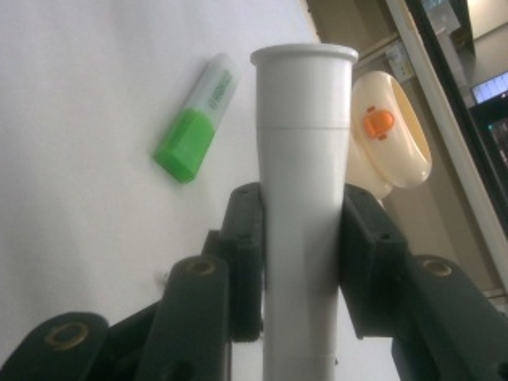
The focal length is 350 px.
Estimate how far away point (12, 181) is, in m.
0.127
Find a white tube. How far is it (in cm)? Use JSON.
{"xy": [302, 70], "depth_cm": 7.7}
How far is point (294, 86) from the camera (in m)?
0.077
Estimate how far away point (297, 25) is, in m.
0.465
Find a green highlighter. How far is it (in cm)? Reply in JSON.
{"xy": [183, 147], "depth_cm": 18.8}
